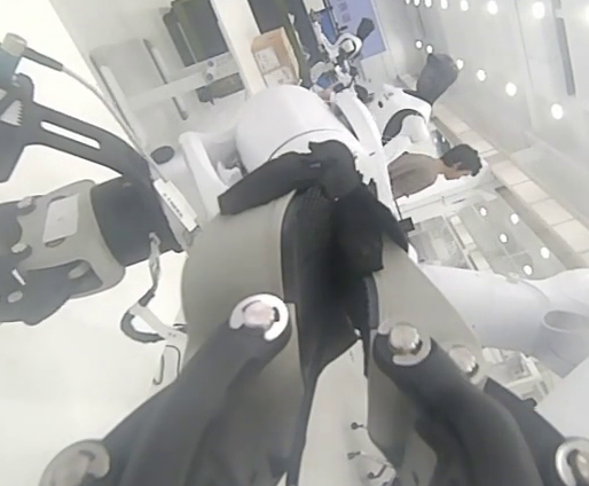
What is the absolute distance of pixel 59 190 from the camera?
1.121ft

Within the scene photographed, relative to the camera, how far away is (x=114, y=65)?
7.780 ft

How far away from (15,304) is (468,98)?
23.525 ft

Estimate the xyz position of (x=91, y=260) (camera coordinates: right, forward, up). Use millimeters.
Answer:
(-116, 312, -9)

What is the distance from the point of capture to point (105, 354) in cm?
60.8

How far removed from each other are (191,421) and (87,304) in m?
0.57

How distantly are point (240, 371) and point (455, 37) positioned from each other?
24.051 ft

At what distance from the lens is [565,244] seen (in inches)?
231.74

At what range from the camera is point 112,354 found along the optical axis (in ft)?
2.03

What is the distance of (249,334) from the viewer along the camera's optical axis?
0.312 ft

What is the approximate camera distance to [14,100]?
258mm

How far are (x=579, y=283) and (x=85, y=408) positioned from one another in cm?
57.3

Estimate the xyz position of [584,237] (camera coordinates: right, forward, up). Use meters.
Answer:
(3.569, 5.892, 0.076)

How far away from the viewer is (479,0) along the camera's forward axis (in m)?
6.27

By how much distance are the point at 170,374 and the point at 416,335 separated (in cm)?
67.1

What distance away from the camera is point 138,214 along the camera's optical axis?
12.28 inches

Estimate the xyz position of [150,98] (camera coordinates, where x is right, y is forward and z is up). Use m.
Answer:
(-0.667, 2.471, 0.702)

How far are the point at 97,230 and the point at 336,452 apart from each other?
380.0 cm
